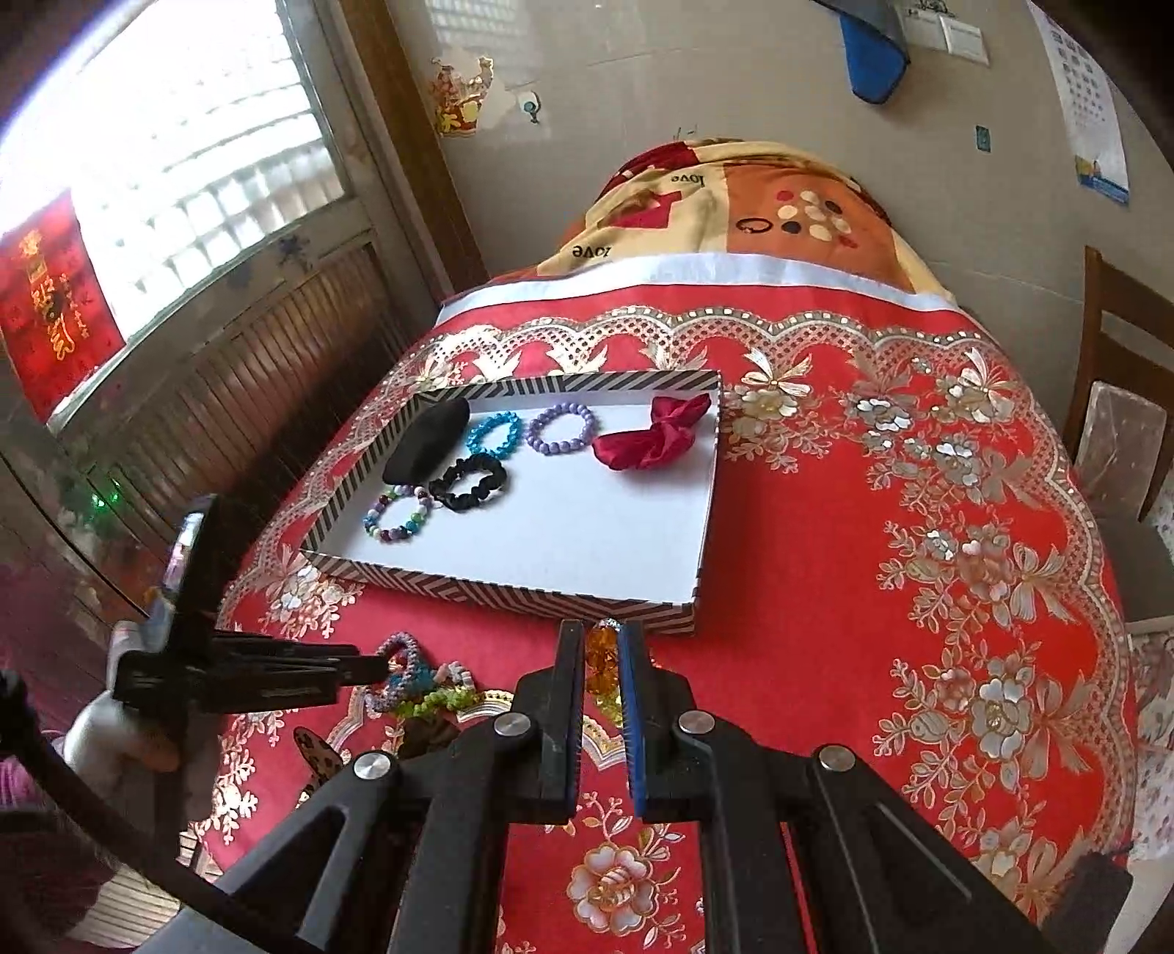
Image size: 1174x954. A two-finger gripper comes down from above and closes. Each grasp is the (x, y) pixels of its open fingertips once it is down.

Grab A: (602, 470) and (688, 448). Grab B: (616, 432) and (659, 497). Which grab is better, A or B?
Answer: B

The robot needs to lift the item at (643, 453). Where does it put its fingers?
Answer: [[627, 505], [632, 427]]

